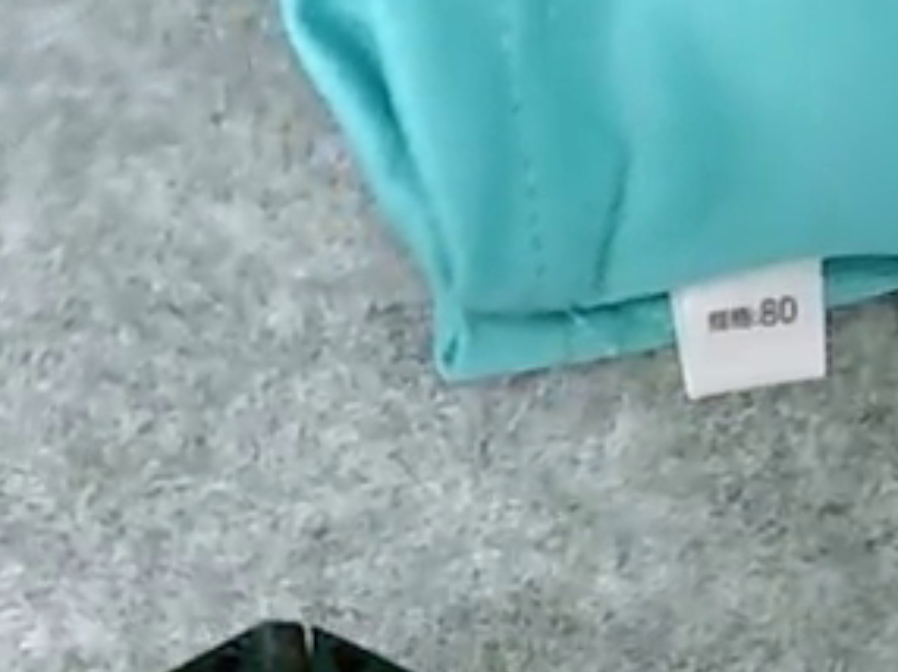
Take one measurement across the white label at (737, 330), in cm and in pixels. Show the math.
Real size ≈ 1.6 cm
Opposite edges: (675, 341), (827, 316)
Size in pixels = √((827 − 675)² + (341 − 316)²) = 154 px
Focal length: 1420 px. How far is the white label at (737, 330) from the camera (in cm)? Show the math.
Depth = focal length × real size ÷ size in pixels = 1420 × 1.6 ÷ 154 = 14.8 cm
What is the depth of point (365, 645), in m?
0.176
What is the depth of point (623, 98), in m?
0.127
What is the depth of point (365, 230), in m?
0.151
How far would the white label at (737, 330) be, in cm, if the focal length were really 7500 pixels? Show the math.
Depth = focal length × real size ÷ size in pixels = 7500 × 1.6 ÷ 154 = 77.9 cm
